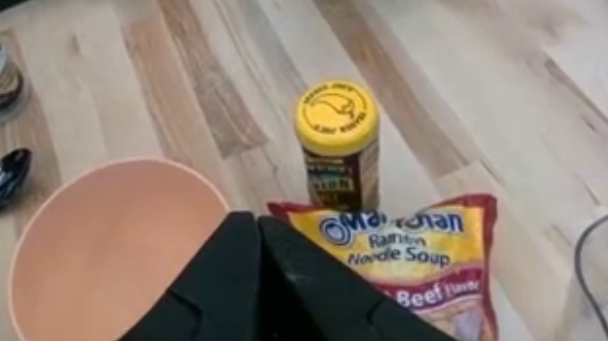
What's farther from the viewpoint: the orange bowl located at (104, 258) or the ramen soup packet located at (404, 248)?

My answer is the orange bowl.

